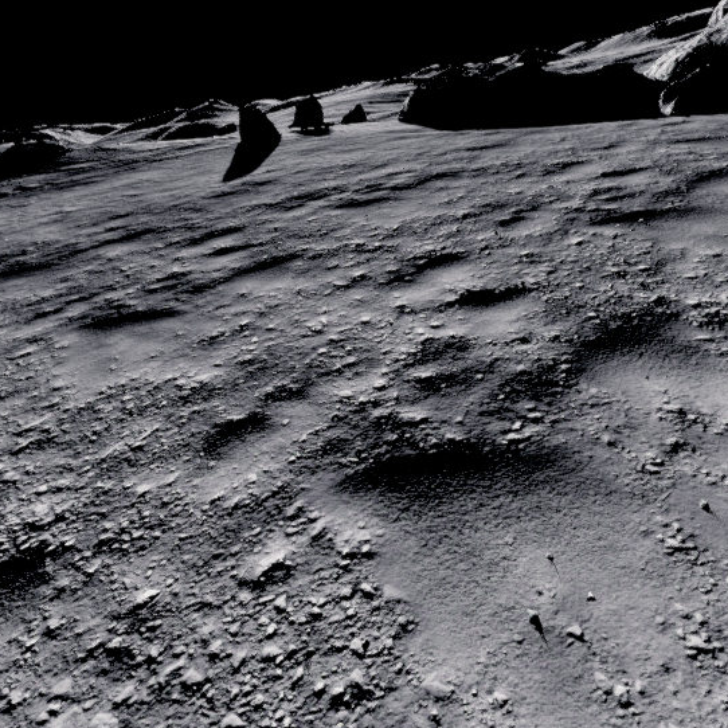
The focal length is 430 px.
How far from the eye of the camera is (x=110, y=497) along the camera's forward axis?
8.68ft

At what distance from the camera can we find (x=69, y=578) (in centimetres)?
224

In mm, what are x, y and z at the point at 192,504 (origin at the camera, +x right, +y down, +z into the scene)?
(-932, 764, 2466)

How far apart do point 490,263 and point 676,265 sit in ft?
5.25

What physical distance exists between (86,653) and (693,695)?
2.27m

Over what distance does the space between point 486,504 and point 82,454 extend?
2.66 meters

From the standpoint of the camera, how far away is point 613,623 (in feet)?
5.09

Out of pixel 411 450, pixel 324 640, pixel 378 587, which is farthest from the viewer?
pixel 411 450

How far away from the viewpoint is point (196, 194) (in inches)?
404

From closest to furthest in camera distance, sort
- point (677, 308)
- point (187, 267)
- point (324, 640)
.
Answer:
point (324, 640) < point (677, 308) < point (187, 267)

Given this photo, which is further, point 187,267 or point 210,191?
point 210,191

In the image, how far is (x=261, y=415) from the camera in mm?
2988

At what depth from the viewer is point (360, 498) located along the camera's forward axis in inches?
88.5

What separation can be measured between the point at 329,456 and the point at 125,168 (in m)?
18.3

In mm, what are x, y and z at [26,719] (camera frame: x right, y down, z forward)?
(-1261, 1329, 1761)

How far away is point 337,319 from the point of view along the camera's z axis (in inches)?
154

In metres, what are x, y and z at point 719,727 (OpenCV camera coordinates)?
(1.07, 1.09, 1.28)

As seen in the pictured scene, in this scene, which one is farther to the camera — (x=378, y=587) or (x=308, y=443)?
(x=308, y=443)

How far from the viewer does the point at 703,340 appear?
8.84 ft

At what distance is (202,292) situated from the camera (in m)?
5.11

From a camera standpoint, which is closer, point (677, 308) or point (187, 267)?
point (677, 308)

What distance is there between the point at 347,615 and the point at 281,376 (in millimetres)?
1875

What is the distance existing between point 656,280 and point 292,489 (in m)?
3.30
